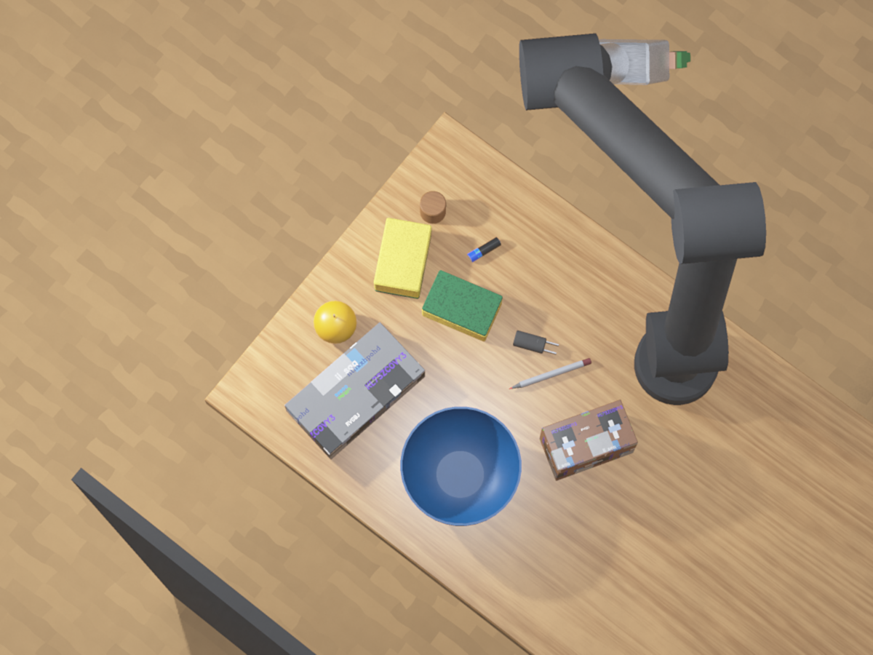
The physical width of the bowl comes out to 0.5 ft.
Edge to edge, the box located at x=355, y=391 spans 0.3 ft.
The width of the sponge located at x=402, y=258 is 0.2 ft.
